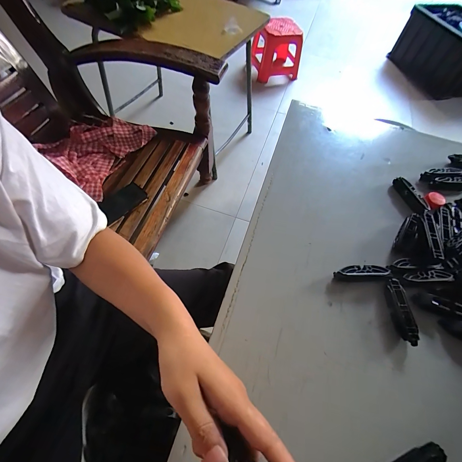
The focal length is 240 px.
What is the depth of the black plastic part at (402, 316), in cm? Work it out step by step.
Endpoints: (389, 278), (414, 346)
Actual span ~ 9.3 cm
Span in the image = sqrt((414 - 389)**2 + (346 - 278)**2) = 72 px
Distance from the camera = focal length * actual span / span in the image = 240 * 9.3 / 72 = 31.0 cm
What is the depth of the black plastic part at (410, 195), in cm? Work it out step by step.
Endpoints: (395, 178), (424, 212)
Actual span ~ 7.5 cm
Span in the image = sqrt((424 - 395)**2 + (212 - 178)**2) = 45 px
Distance from the camera = focal length * actual span / span in the image = 240 * 7.5 / 45 = 40.0 cm
